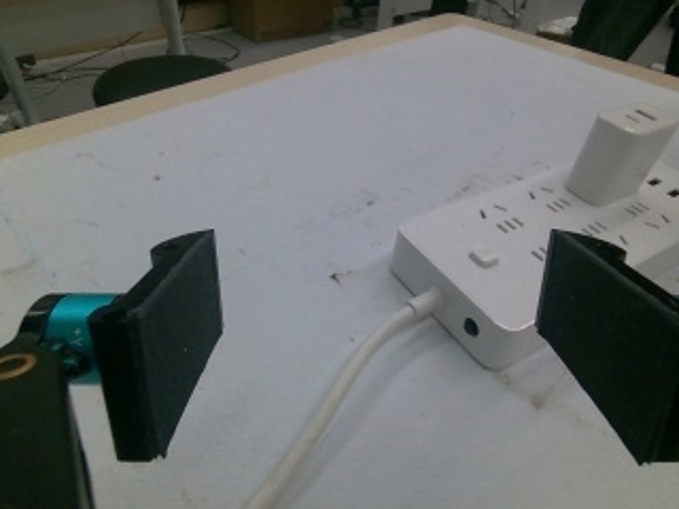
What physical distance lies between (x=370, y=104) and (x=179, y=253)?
1.240 feet

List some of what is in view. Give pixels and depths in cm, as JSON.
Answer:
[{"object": "small white button", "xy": [486, 257], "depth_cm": 22.8}]

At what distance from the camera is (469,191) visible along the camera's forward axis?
335mm

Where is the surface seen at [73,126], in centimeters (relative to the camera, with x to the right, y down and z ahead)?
(-22.0, -10.6, 37.6)

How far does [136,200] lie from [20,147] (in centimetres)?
12.6

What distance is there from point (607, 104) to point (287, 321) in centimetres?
43.9

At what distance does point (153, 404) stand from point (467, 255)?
7.39 inches

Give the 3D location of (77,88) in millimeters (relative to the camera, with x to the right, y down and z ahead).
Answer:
(-1097, -698, 1902)

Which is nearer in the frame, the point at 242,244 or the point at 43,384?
the point at 43,384

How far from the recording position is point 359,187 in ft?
1.082

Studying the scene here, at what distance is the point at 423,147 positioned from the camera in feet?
1.258

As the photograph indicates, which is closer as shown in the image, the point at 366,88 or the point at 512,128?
the point at 512,128

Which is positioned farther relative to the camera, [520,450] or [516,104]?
[516,104]

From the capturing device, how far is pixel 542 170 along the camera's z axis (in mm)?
369

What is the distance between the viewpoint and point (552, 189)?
0.288 m

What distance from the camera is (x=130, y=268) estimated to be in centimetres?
25.2

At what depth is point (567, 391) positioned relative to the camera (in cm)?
20.8

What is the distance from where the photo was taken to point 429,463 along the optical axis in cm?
17.9
